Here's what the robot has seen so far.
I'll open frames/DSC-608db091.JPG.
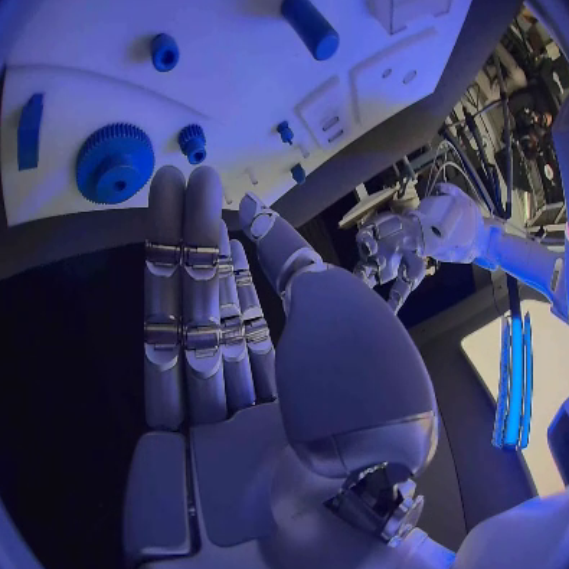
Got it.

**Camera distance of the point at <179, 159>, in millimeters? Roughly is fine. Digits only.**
143

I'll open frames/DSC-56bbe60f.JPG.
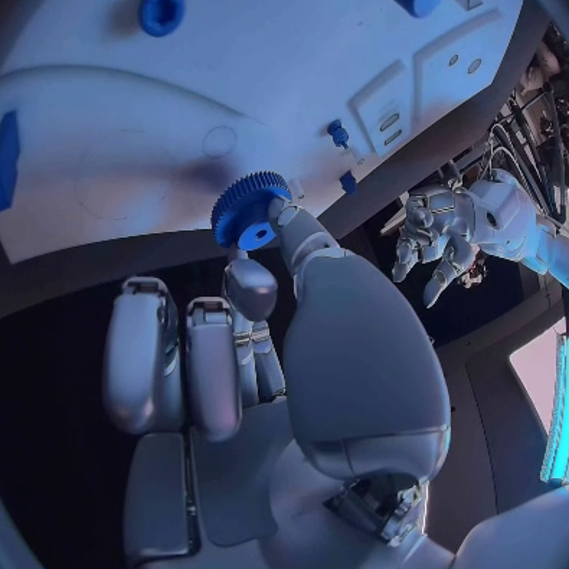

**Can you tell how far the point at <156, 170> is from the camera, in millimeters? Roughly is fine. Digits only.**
95

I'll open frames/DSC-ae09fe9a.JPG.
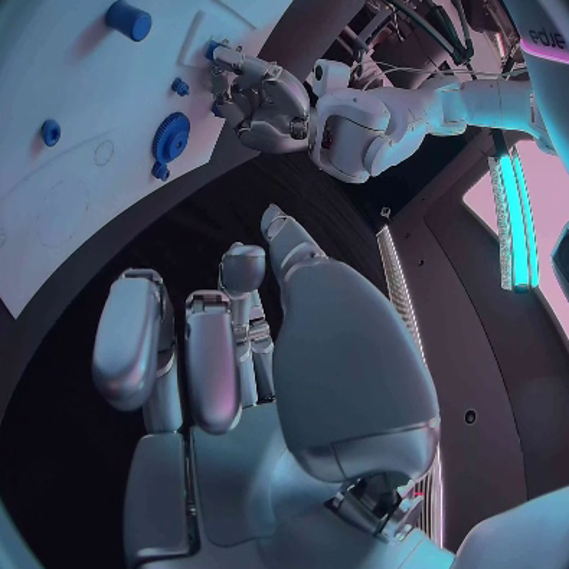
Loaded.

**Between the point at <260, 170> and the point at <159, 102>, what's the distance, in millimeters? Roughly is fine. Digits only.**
1300

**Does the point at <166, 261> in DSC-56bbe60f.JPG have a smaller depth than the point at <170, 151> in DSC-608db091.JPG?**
No

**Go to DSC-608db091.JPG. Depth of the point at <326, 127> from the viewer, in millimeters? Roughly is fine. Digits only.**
207

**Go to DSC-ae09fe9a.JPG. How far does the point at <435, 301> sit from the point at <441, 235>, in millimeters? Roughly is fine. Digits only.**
688

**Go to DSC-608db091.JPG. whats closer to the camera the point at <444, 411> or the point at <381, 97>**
point at <381, 97>

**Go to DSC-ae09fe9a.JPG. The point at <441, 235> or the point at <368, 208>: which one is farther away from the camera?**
point at <368, 208>

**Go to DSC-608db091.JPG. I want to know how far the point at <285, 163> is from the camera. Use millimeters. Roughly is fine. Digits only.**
259

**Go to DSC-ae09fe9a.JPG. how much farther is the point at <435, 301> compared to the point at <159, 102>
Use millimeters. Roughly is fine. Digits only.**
1294

